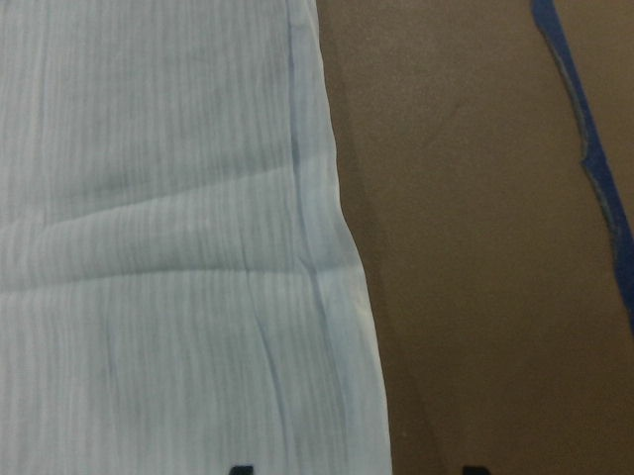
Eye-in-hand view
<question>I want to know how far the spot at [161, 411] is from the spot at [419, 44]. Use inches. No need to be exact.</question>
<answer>7in</answer>
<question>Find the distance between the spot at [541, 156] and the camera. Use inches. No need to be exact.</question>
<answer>7in</answer>
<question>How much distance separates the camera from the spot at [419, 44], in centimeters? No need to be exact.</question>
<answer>19cm</answer>
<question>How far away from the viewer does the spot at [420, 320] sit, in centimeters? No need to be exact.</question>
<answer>16cm</answer>
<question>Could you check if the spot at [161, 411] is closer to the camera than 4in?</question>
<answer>No</answer>
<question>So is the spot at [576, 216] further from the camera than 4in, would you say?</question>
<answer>Yes</answer>
